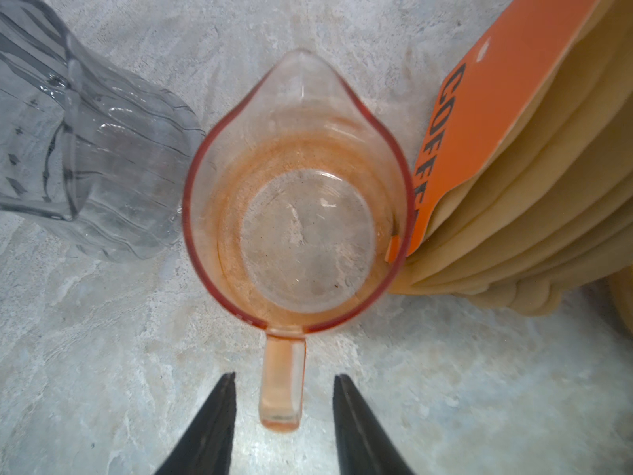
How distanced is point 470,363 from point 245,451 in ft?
0.458

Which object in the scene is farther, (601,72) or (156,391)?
(156,391)

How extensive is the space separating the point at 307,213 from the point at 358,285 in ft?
0.174

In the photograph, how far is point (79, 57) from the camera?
0.089 meters

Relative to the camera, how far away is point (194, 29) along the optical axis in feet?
0.630

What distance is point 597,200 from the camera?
96 millimetres

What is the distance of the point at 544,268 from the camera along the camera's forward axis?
0.112m

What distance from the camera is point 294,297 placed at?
167 mm

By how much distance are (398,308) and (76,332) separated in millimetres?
216

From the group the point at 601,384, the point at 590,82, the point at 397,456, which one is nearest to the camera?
the point at 397,456

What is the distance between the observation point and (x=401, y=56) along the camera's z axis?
186 mm

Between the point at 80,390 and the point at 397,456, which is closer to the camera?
the point at 397,456

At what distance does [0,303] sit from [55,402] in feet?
0.269

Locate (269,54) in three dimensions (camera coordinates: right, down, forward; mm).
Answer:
(-35, -123, 188)

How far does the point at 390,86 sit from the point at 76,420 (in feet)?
0.968

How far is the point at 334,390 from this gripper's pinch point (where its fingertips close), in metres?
0.019

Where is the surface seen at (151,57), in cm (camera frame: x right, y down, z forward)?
(-12.7, -13.0, 19.0)

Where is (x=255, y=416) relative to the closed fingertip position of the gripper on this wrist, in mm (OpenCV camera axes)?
(-25, 51, 65)

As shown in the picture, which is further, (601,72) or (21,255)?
(21,255)

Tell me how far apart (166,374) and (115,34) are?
0.245 metres

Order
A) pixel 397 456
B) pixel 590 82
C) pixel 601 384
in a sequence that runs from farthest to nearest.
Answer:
pixel 601 384 > pixel 590 82 > pixel 397 456

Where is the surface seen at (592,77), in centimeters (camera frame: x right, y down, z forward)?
(7.4, -4.1, 8.2)

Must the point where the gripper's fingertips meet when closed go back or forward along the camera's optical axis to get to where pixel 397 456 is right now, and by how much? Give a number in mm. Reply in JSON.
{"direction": "back", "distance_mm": 31}

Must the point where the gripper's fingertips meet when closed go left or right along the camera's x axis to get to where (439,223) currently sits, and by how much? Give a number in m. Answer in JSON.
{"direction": "right", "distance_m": 0.063}

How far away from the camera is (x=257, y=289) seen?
16.7 cm

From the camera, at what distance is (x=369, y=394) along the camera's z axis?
160 millimetres

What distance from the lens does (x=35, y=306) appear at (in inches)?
6.64
